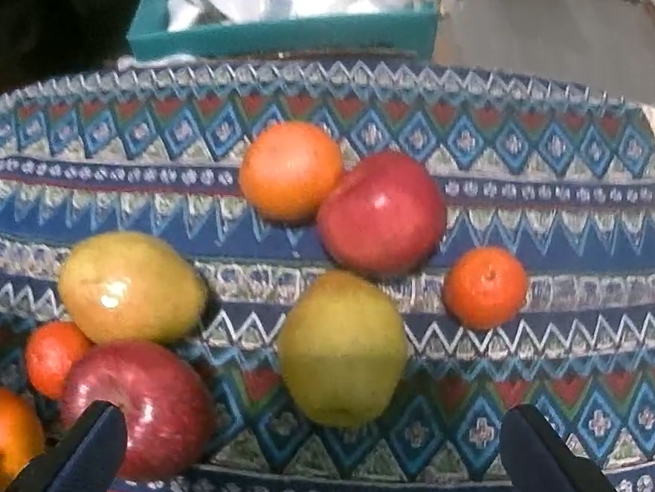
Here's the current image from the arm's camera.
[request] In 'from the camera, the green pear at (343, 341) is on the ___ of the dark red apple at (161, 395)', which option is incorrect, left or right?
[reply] Left
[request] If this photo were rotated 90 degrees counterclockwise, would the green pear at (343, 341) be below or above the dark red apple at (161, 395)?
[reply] Above
